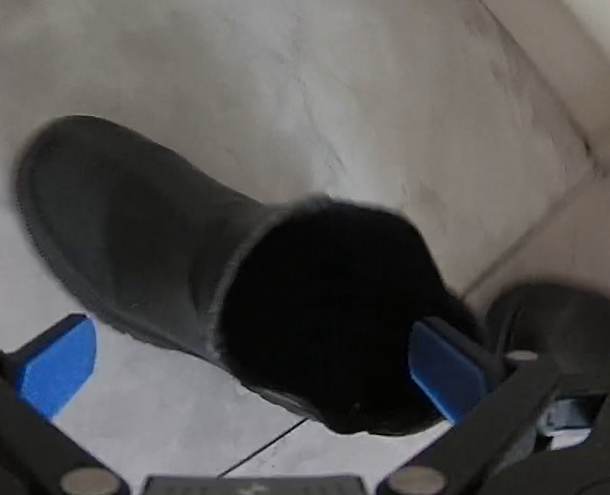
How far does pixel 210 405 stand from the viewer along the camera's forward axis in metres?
0.301

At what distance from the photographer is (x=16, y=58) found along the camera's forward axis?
31.4 cm

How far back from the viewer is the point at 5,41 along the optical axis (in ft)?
1.030

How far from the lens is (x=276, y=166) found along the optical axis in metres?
0.331

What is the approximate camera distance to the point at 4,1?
31.8 cm

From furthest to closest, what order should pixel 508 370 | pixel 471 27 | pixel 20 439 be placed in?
1. pixel 471 27
2. pixel 508 370
3. pixel 20 439

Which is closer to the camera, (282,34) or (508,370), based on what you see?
(508,370)

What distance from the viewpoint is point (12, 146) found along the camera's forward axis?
304 millimetres

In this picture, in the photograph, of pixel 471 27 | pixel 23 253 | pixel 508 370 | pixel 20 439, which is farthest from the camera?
pixel 471 27

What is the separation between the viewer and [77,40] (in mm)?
322

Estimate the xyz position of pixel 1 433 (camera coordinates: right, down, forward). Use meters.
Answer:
(-0.040, 0.026, 0.064)

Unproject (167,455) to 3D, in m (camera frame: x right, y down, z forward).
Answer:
(-0.075, 0.118, 0.291)

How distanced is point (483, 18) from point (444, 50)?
50mm

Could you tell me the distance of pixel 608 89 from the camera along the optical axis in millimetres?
361

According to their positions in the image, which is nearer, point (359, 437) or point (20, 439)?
point (20, 439)

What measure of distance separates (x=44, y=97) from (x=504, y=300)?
1.045ft

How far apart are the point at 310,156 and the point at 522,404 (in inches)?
10.67

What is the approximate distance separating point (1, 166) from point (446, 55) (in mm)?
305

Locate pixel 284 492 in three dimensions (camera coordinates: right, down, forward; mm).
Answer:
(-2, 28, 59)

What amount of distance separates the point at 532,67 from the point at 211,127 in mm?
242

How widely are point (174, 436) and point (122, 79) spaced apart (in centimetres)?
21.8

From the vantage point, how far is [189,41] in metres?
0.335
